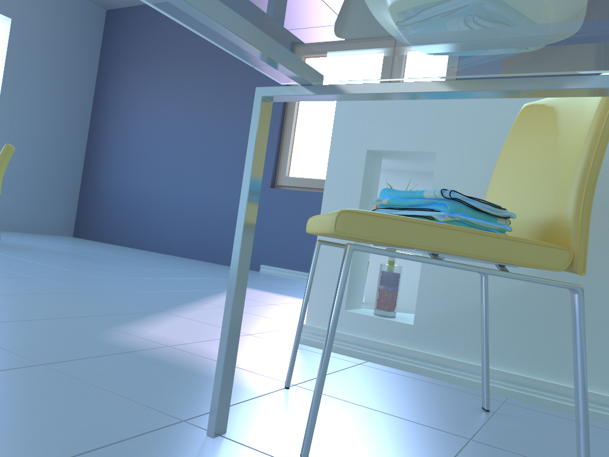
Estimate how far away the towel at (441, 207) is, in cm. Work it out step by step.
Opposite edges: (372, 202), (508, 219)
Actual size ≈ 25.6 cm
Size in pixels = √((508 - 372)² + (219 - 202)²) = 137 px
Focal length ≈ 530 px
Depth = focal length · actual size / size in pixels = 530 · 25.6 / 137 = 99.0 cm
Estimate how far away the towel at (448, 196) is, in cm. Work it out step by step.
Opposite edges: (380, 192), (515, 214)
Actual size ≈ 25.5 cm
Size in pixels = √((515 - 380)² + (214 - 192)²) = 137 px
Depth = focal length · actual size / size in pixels = 530 · 25.5 / 137 = 98.6 cm
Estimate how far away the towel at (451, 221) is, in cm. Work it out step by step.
Opposite edges: (377, 208), (511, 230)
Actual size ≈ 25.4 cm
Size in pixels = √((511 - 377)² + (230 - 208)²) = 136 px
Depth = focal length · actual size / size in pixels = 530 · 25.4 / 136 = 99.0 cm
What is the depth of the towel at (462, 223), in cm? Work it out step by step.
Opposite edges: (405, 213), (509, 231)
Actual size ≈ 19.9 cm
Size in pixels = √((509 - 405)² + (231 - 213)²) = 106 px
Depth = focal length · actual size / size in pixels = 530 · 19.9 / 106 = 99.5 cm
